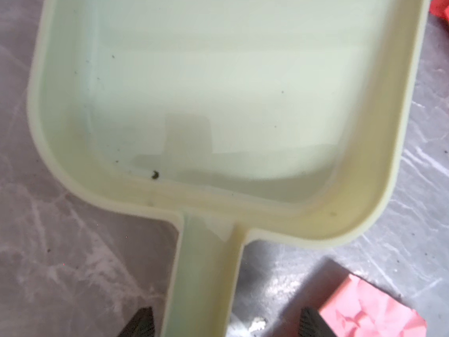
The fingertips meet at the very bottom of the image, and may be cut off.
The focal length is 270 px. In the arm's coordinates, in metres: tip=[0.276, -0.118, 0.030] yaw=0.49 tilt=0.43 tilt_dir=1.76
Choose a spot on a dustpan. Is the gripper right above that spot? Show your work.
Dustpan: pixel (227, 58)
Going straight down, the gripper lands at: (225, 325)
Gap right in the image ≈ 0.004 m
Gap up in the image ≈ 0.092 m
Image right, in the arm's axes = (cos(yaw), sin(yaw)) = (cos(0.49), sin(0.49)) = (0.882, 0.471)
Image up, in the arm's axes = (-sin(yaw), cos(yaw)) = (-0.471, 0.882)
Move = gap right × image right + gap up × image up = 0.004 × (0.882, 0.471) + 0.092 × (-0.471, 0.882) = (-0.040, 0.083) m
New position = tip + move = (0.276, -0.118) + (-0.040, 0.083) = (0.236, -0.035) m
Distance to move = √((-0.040)² + 0.083²) = 0.092 m
Lined up (within 0.02 m)? 0.092 ≥ 0.02, so no
